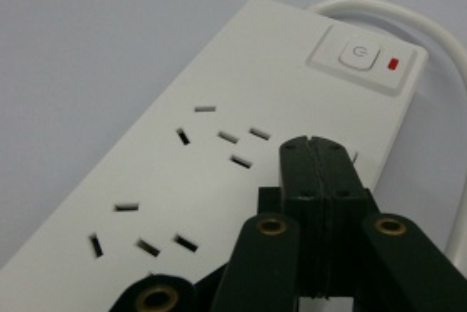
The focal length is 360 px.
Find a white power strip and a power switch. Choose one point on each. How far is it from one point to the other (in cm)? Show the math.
White power strip: pixel (297, 74), depth ≈ 14.1 cm
Power switch: pixel (361, 50), depth ≈ 14.4 cm
Offset in the image plane ≈ 2.7 cm
Depth offset = 14.4 - 14.1 = 0.3 cm
Total distance = √(offset in the image plane² + depth offset²) = √(2.7² + 0.3²) = 2.7 cm
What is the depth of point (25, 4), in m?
0.212
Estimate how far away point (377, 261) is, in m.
0.063
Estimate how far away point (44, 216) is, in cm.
13.7
